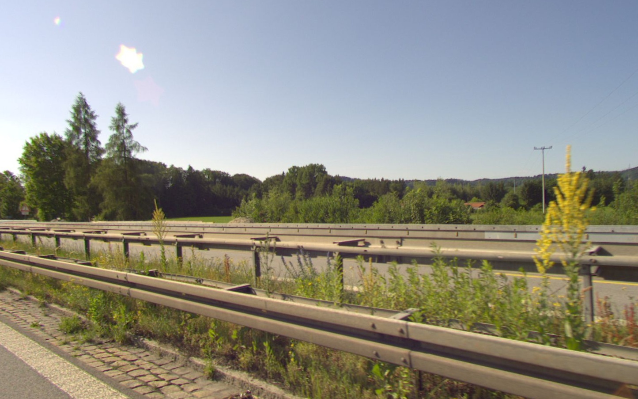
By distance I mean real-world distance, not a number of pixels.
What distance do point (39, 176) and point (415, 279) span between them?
60817mm

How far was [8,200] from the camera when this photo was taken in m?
74.5

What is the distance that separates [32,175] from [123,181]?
58.0 feet

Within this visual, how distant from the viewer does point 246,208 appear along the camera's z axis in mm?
30263

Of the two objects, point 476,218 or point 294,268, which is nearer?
point 294,268

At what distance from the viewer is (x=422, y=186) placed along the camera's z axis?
20.3 metres

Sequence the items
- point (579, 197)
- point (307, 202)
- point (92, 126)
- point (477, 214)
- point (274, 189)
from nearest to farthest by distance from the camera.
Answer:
point (579, 197), point (477, 214), point (307, 202), point (274, 189), point (92, 126)

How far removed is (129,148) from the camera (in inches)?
1837

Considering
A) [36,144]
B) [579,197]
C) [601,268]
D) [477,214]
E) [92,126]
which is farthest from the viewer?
[36,144]

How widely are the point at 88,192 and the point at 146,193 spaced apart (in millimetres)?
9957

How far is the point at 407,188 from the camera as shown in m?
20.1

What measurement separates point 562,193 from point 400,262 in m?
2.00

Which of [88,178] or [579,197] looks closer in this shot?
[579,197]

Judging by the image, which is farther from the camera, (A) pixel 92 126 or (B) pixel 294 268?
(A) pixel 92 126

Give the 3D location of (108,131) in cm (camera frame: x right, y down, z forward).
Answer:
(-2227, -692, 4641)

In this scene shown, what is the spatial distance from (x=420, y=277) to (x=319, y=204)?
16422 millimetres

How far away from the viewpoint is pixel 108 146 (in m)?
46.5

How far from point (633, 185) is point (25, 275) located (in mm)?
19013

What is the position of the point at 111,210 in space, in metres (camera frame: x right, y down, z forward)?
(-21.91, 1.11, 46.08)

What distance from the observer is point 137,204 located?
45.5 m

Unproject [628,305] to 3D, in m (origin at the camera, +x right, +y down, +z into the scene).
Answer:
(2.24, 0.75, 3.20)

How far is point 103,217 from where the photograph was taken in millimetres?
46632

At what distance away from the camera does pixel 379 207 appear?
2171 cm
